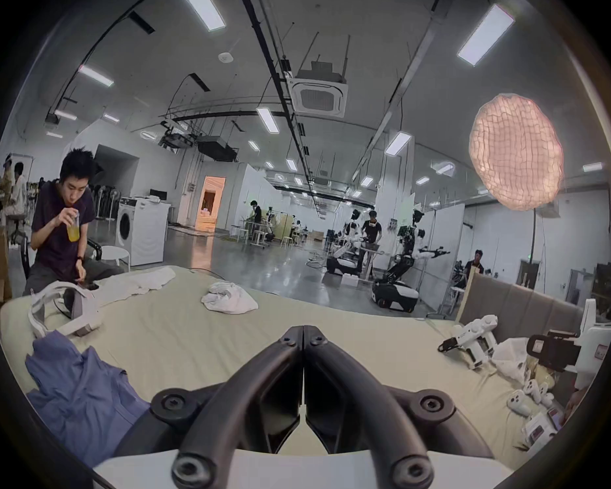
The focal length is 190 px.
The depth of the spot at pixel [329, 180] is 7736 millimeters.
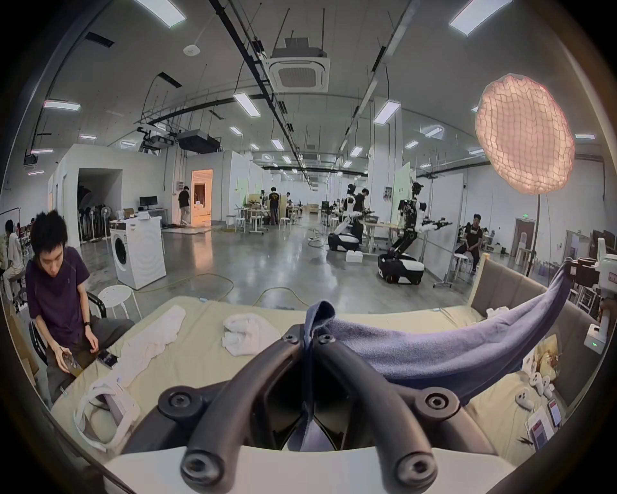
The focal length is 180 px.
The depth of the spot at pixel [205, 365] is 496 millimeters.
